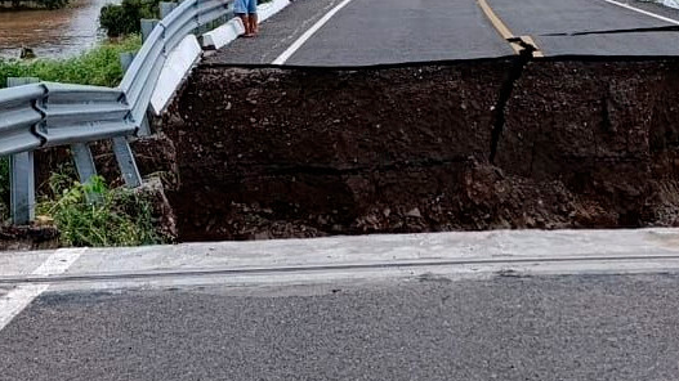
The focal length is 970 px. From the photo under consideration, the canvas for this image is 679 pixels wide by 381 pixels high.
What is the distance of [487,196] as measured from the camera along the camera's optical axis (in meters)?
10.8

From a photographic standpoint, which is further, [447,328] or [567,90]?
[567,90]

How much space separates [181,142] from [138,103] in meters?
1.88

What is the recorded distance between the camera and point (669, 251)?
16.3 feet

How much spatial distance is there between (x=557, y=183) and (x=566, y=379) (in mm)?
7737

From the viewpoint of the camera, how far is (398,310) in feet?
14.2

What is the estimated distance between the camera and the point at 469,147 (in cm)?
1095

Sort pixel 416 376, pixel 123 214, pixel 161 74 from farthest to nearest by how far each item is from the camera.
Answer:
pixel 161 74, pixel 123 214, pixel 416 376

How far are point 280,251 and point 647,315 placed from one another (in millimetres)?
1961

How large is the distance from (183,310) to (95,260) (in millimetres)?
939

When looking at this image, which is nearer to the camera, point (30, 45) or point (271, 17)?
point (271, 17)

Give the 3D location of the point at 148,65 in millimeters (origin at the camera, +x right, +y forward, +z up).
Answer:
(-1800, 9179, 1189)

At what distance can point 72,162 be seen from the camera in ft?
28.1

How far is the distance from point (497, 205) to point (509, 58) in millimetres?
1930

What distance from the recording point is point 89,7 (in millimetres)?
61924

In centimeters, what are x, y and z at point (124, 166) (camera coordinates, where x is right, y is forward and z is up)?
(-168, 764, 19)

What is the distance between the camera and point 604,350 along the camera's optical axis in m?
3.86

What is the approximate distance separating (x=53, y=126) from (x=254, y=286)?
259 cm

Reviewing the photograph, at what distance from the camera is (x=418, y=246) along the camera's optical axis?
16.9ft

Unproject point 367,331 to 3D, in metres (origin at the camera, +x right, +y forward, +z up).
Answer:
(0.12, 4.11, -0.60)

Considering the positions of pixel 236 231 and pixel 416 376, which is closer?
pixel 416 376

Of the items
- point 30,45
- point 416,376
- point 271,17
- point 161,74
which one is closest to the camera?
point 416,376

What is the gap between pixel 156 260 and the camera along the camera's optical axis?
201 inches
